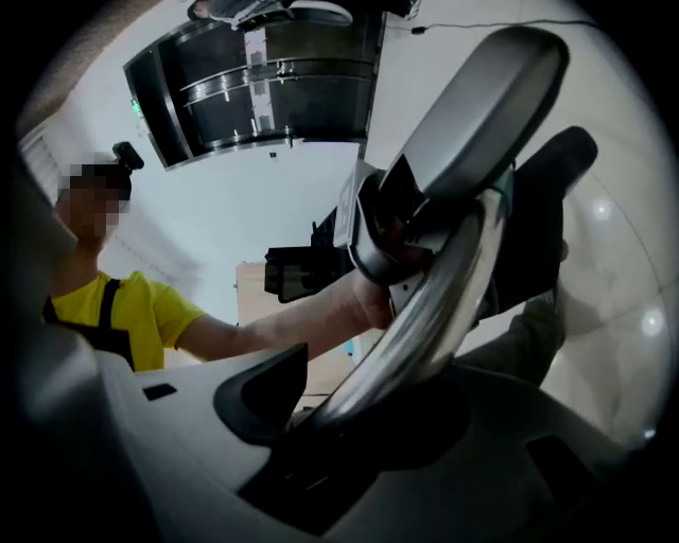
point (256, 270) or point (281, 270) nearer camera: Point (281, 270).
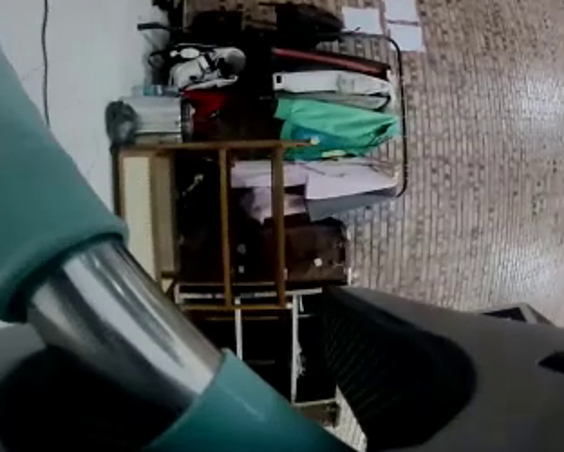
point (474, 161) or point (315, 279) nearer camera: Point (315, 279).
